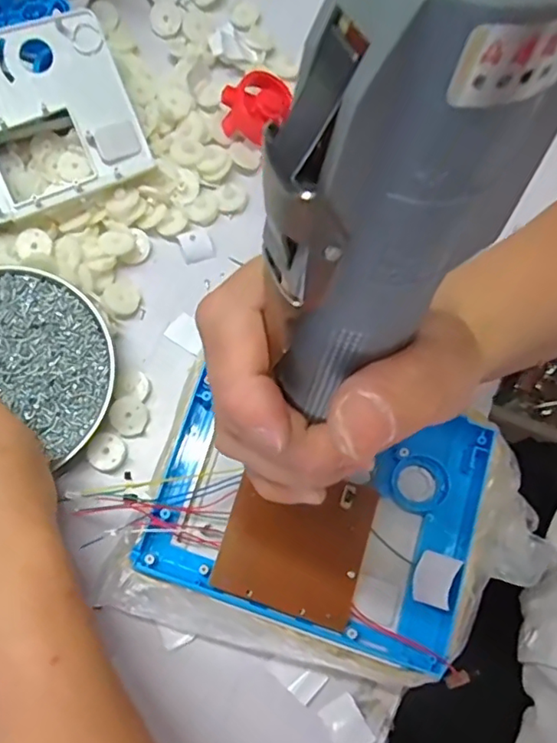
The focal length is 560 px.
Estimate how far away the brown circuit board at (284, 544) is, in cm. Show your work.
Opposite edges: (348, 483), (306, 620)
Actual span ≈ 7.6 cm
Apparent span = √((348 - 306)² + (620 - 483)²) = 143 px
Depth = focal length · actual span / apparent span = 560 · 7.6 / 143 = 29.8 cm
